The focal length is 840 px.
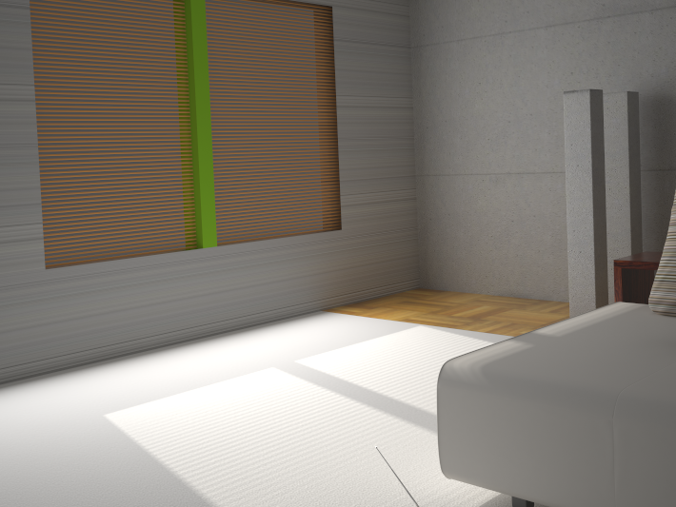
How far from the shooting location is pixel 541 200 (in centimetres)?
721

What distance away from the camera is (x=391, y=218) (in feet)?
25.7

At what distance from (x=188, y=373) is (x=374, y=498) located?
7.43 ft

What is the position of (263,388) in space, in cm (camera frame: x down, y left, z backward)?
(77, 43, -483)

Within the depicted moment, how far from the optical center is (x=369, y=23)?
7.49m

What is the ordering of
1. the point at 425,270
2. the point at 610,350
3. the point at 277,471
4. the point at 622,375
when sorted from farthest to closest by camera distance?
the point at 425,270, the point at 277,471, the point at 610,350, the point at 622,375

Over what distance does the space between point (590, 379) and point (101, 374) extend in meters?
3.38

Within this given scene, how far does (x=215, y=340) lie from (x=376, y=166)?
94.1 inches

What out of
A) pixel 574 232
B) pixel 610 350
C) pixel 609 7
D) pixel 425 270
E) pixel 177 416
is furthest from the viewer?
pixel 425 270

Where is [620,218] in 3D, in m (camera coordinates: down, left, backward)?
(-0.27, -2.12, -6.40)

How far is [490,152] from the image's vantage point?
24.6ft

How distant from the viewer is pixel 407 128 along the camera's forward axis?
7.96 m

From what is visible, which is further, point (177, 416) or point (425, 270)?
point (425, 270)

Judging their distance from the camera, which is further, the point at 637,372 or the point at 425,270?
the point at 425,270

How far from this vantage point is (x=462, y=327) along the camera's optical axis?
6.30 m

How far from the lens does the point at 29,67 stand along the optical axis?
16.9 ft

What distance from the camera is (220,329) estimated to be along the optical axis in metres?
6.39

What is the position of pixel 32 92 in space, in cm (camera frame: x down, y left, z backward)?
(-101, 191, -516)

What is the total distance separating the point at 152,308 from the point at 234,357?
0.75 metres

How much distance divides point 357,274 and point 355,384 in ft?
8.97

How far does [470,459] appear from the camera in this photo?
3.08 meters

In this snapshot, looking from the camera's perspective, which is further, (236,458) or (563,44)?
(563,44)

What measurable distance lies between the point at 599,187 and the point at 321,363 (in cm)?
233
